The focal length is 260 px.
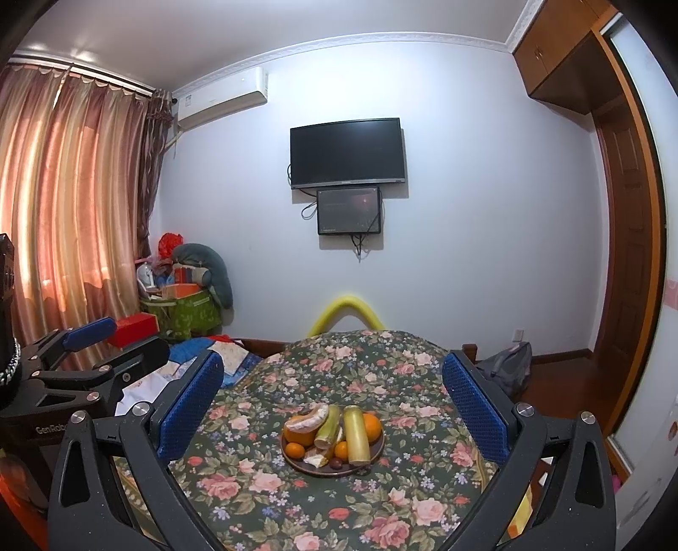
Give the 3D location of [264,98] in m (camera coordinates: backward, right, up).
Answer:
(-1.547, -0.491, 1.341)

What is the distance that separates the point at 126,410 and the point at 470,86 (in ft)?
8.162

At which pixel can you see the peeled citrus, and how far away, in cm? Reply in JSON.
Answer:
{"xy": [312, 418], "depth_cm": 40.6}

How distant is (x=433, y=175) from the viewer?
144.9 cm

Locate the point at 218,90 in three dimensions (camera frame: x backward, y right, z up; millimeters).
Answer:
(-1496, -875, 1474)

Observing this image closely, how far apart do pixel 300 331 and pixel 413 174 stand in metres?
1.297

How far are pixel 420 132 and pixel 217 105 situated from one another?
1497 mm

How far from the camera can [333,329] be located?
5.740 ft

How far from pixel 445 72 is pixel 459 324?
5.822 ft

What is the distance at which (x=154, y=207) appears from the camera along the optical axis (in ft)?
6.226

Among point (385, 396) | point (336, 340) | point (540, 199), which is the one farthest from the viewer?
point (540, 199)

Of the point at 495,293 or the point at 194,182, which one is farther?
the point at 194,182

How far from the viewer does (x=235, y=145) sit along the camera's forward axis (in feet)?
5.556

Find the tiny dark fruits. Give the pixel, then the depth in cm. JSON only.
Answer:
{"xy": [337, 463], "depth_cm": 35.8}

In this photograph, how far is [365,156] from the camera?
145.6 cm

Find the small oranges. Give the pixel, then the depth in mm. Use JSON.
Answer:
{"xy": [295, 450], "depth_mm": 377}

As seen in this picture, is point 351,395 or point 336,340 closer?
point 351,395

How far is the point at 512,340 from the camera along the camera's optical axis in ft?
4.984

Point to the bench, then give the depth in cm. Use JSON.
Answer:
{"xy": [382, 369], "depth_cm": 74.7}

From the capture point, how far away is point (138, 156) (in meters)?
1.551

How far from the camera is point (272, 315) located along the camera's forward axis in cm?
184.8
